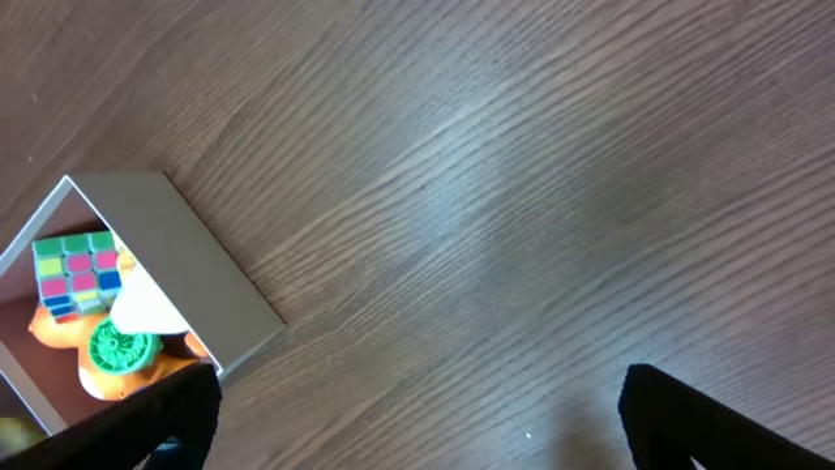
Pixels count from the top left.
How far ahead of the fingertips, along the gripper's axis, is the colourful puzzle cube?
23.7 cm
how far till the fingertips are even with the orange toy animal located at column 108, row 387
21.3 cm
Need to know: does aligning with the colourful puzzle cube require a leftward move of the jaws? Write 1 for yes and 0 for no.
1
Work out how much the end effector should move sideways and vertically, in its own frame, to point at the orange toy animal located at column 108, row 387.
left by 27.7 cm and down by 21.3 cm
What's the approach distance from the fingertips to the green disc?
21.5 cm
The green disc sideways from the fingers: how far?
left by 25.5 cm
